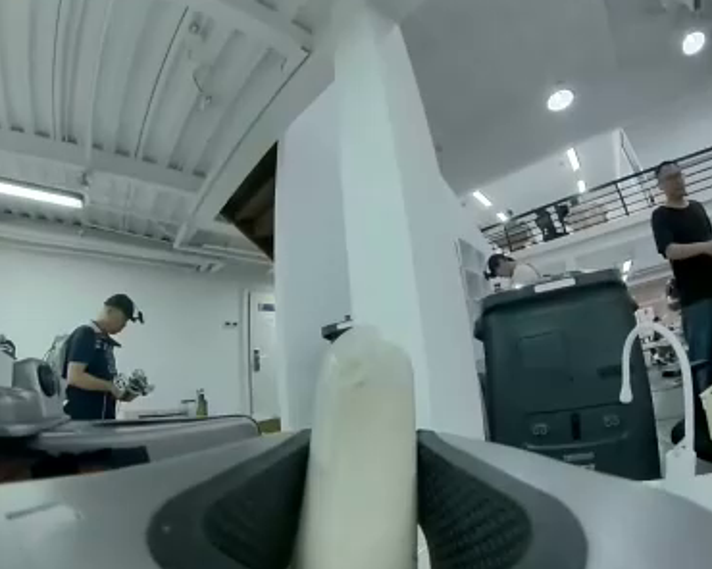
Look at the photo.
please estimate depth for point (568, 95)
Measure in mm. Approximately 3789 millimetres
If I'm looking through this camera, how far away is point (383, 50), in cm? Approximately 85.9 centimetres
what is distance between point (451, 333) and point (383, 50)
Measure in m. Approximately 0.966 metres
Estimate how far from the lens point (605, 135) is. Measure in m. Approximately 4.290 metres
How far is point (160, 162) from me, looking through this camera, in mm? Approximately 2197 millimetres
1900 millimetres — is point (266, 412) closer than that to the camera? No
